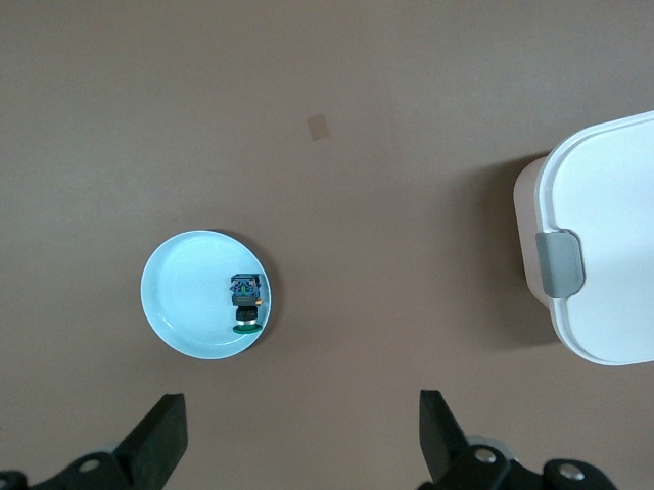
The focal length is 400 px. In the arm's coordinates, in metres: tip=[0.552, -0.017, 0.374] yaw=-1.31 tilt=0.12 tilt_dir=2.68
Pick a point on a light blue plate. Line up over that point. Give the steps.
Light blue plate: pixel (189, 310)
Spot straight below the gripper: (344, 245)
Gap right in the picture ≈ -0.223 m
Gap up in the picture ≈ -0.093 m
Picture right, in the arm's axes = (cos(yaw), sin(yaw)) = (cos(-1.31), sin(-1.31)) = (0.258, -0.966)
Picture up, in the arm's axes = (-sin(yaw), cos(yaw)) = (0.966, 0.258)
Move = gap right × picture right + gap up × picture up = -0.223 × (0.258, -0.966) + (-0.093) × (0.966, 0.258) = (-0.147, 0.191) m
Goal = tip + move = (0.552, -0.017) + (-0.147, 0.191) = (0.405, 0.174) m
Length of the move = √((-0.147)² + 0.191²) = 0.241 m
Lined up already (within 0.02 m)? 0.241 ≥ 0.02, so no
